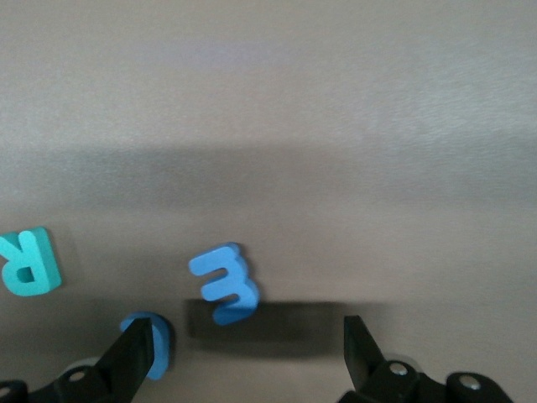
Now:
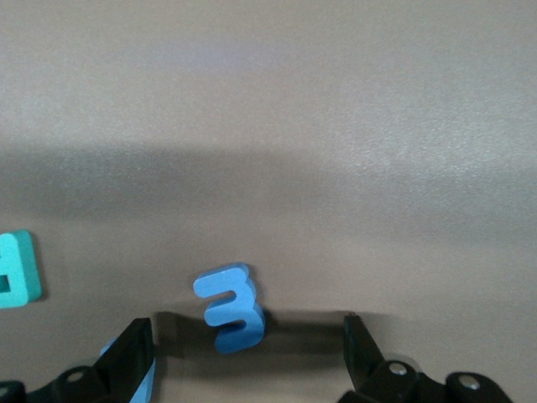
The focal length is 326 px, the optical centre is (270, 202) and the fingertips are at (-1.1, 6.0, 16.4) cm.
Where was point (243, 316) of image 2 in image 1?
[236, 291]
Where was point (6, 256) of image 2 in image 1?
[27, 251]
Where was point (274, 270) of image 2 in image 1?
[264, 247]
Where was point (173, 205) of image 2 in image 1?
[165, 194]
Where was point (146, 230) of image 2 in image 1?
[144, 219]
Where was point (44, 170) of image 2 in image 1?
[51, 173]
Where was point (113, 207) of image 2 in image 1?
[114, 201]
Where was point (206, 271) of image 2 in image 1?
[200, 252]
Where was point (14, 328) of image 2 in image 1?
[42, 313]
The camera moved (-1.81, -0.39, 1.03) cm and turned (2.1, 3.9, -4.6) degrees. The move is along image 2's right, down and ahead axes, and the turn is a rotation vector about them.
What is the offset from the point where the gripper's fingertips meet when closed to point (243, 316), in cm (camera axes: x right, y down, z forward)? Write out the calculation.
In image 1: (236, 291)
Lens distortion: small
With the camera's turn undone = (236, 291) rotated by (-2.1, -3.9, 4.6) degrees = (205, 301)
Disparity in x = 205 - 243 = -38 px
Pixels from centre = 205 - 270 = -65 px
Depth = (focal length * move right - pixels from centre * move ahead) / disparity = (326 * (-1.81) - (-65) * 1.03) / (-38) = (-590.06 - (-66.95)) / (-38) = -523.11 / (-38) = 13.8 cm
Right of the camera = (x - centre x) * depth / focal length = (243 - 270) * 13.8 / 326 = -1.1 cm
Down from the camera = (y - centre y) * depth / focal length = (316 - 202) * 13.8 / 326 = 4.8 cm
Offset = (right, down, depth) - fingertips = (-1.1, 4.8, 13.8) - (-1.1, 6.0, 16.4) = (0.0, -1.2, -2.6) cm
If I closed now, would that point be between the fingertips? maybe
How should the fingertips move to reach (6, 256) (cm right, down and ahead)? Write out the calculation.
In image 1: (27, 251)
Lens distortion: small
With the camera's turn undone = (27, 251) rotated by (-2.1, -3.9, 4.6) degrees = (-15, 245)
Disparity in x = -15 - 6 = -21 px
Pixels from centre = -15 - 270 = -285 px
Depth = (focal length * move right - pixels from centre * move ahead) / disparity = (326 * (-1.81) - (-285) * 1.03) / (-21) = (-590.06 - (-293.55)) / (-21) = -296.51 / (-21) = 14.1 cm
Right of the camera: about -11.6 cm
Down from the camera: about 2.4 cm
Offset = (right, down, depth) - fingertips = (-11.6, 2.4, 14.1) - (-1.1, 6.0, 16.4) = (-10.5, -3.6, -2.3) cm
If I closed now, would that point be between the fingertips? no
